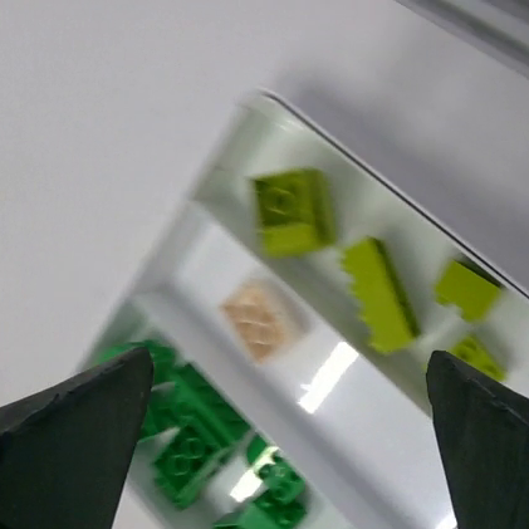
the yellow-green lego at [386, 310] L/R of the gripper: right
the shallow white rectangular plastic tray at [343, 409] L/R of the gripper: right
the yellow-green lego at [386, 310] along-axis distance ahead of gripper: 0.087 m
